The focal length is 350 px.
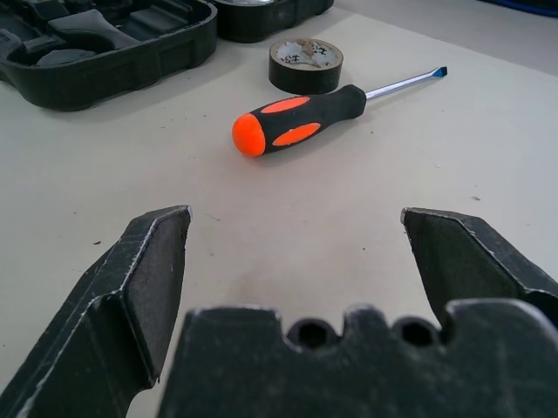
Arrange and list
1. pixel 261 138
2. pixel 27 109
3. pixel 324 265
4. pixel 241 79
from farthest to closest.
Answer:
pixel 241 79 → pixel 27 109 → pixel 261 138 → pixel 324 265

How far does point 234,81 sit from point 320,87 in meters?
0.06

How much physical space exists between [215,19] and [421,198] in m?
0.18

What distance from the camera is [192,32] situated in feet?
0.74

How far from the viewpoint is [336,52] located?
24.1cm

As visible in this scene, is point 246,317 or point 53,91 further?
point 53,91

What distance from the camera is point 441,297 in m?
0.08

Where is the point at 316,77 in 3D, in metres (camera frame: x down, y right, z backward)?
(-0.083, 0.027, -0.226)

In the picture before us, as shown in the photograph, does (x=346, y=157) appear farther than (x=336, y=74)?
No

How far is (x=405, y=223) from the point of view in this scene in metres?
0.10

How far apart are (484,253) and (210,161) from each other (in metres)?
0.14

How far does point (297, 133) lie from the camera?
17.9 centimetres

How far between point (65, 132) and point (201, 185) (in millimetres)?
89

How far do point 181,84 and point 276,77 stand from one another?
0.212 feet

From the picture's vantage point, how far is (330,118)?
0.20 metres

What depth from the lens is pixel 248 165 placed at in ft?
0.60

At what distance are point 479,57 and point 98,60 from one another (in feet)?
0.96

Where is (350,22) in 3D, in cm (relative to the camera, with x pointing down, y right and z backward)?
(-17.0, 7.0, -32.2)

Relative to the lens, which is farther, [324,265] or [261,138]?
[261,138]

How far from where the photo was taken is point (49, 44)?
22.0 centimetres

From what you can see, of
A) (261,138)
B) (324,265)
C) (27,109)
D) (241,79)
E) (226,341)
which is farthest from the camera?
(241,79)

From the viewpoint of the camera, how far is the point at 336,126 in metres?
0.21

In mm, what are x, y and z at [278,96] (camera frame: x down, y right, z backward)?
(-72, 2, -232)
